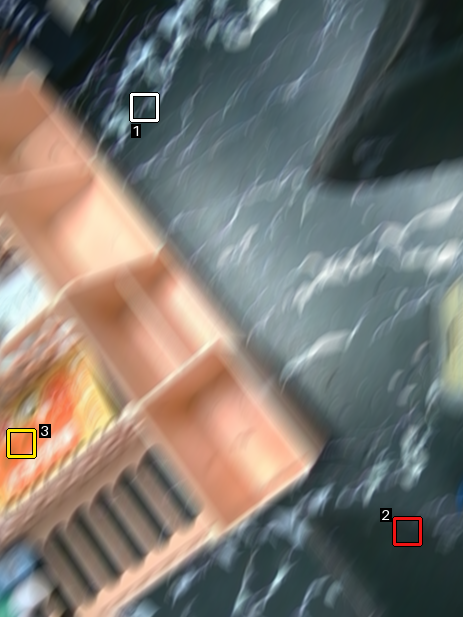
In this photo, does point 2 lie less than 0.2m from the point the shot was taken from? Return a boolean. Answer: True
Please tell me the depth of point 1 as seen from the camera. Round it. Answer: Around 0.41m.
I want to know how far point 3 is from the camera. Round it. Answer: Around 0.37m.
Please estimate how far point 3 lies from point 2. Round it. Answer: Around 0.31m.
